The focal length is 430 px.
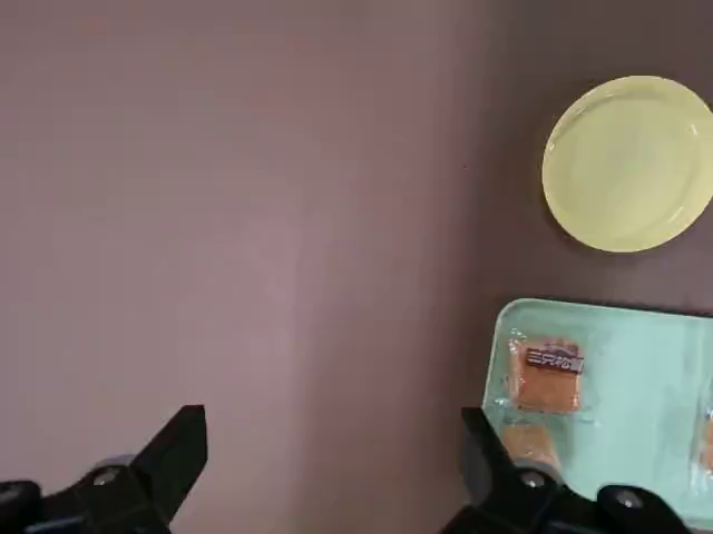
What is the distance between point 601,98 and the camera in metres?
0.46

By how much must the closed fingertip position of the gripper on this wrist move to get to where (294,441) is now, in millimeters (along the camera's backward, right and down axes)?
(-411, -76, 171)

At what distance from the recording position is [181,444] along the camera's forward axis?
0.397 ft

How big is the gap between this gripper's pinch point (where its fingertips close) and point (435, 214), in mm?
380

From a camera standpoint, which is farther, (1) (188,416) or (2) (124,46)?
(2) (124,46)

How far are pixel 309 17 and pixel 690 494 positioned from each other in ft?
2.40

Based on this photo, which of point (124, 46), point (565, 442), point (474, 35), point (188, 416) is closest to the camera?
point (188, 416)

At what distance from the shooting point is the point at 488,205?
49.8 centimetres

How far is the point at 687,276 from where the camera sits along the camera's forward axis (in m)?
0.49

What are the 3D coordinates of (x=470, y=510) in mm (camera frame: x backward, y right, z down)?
(-79, 21, 44)

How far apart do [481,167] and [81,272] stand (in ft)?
1.69

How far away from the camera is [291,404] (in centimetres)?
55.9

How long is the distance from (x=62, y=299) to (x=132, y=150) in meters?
0.22

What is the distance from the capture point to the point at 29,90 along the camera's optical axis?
51.8 cm

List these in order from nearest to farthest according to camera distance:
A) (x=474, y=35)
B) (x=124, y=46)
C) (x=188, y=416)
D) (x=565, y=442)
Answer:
(x=188, y=416) < (x=474, y=35) < (x=124, y=46) < (x=565, y=442)

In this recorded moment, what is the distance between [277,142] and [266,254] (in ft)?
0.43

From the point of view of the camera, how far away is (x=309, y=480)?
0.57m

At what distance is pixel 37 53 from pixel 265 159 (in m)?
0.30

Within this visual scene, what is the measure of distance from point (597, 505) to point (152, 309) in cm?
55.8

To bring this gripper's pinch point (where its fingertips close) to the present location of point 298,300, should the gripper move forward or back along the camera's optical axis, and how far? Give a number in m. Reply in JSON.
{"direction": "forward", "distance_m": 0.378}

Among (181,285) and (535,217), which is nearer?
(535,217)

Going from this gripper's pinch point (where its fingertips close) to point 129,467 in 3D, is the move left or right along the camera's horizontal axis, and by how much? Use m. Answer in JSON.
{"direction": "left", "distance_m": 0.048}

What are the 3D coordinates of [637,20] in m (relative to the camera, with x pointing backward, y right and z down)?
(-0.452, 0.295, -0.267)

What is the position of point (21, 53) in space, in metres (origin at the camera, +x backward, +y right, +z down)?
(-0.511, -0.400, -0.261)

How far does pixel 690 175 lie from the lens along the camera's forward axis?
0.47 metres

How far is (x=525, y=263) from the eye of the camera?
50.5 cm
